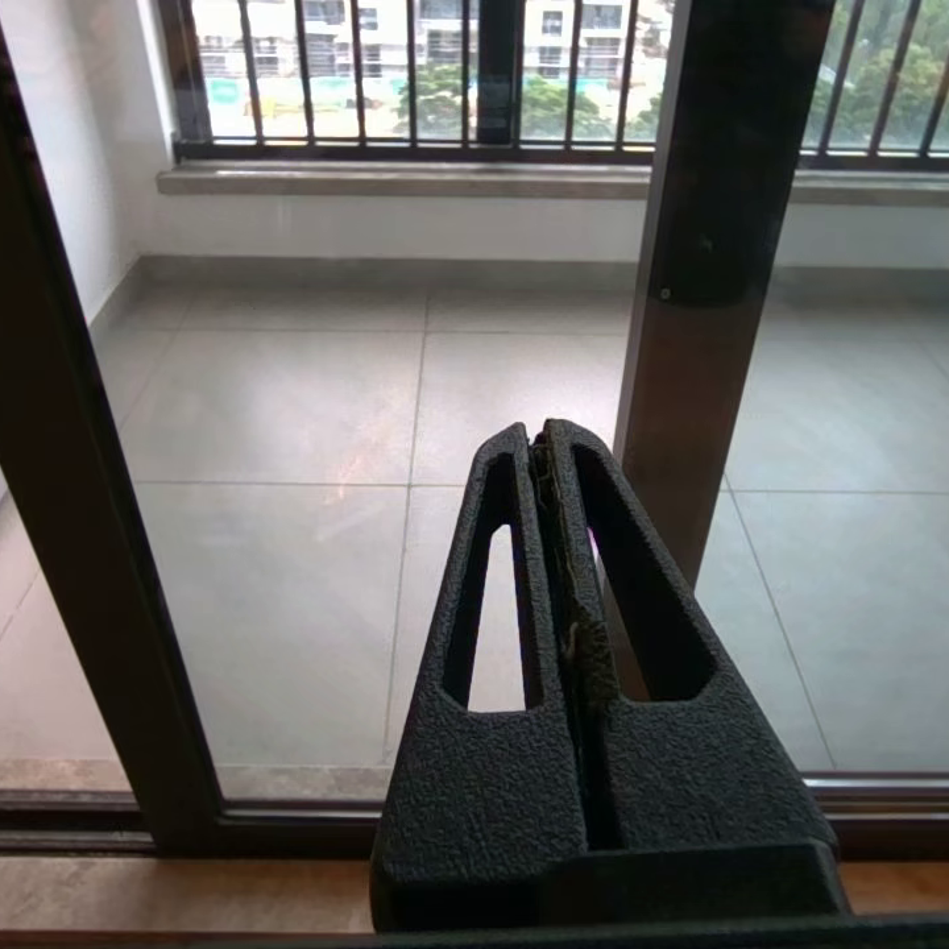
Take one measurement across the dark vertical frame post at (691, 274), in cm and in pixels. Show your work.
True size ≈ 8.9 cm
Opposite edges: (639, 263), (765, 291)
Apparent size = √((765 - 639)² + (291 - 263)²) = 129 px
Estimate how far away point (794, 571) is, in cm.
75.0
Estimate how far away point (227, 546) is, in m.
0.731
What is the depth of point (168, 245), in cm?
56.4
